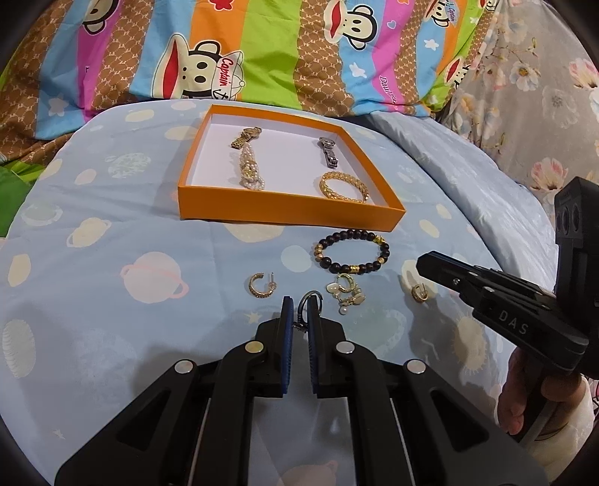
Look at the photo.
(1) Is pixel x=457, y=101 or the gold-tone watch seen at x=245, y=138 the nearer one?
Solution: the gold-tone watch seen at x=245, y=138
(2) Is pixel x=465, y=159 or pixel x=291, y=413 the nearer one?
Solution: pixel x=291, y=413
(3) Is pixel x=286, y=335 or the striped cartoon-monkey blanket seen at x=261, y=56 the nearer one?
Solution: pixel x=286, y=335
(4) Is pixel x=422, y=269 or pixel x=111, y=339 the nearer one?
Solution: pixel x=111, y=339
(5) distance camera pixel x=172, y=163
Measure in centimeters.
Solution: 20.8cm
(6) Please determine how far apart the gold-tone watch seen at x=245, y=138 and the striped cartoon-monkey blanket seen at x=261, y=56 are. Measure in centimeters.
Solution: 33.5cm
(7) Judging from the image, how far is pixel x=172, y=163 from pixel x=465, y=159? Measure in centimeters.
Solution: 78.5cm
